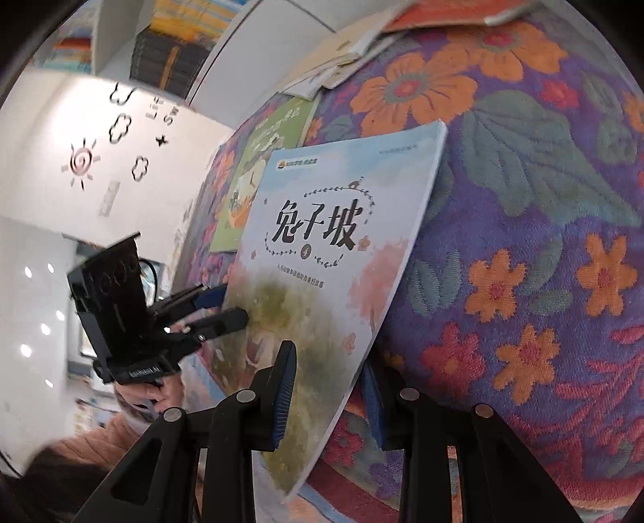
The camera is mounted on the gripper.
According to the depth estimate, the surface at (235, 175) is 34 centimeters from the camera.
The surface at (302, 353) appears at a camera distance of 14 centimeters.
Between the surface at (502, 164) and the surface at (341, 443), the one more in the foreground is the surface at (502, 164).
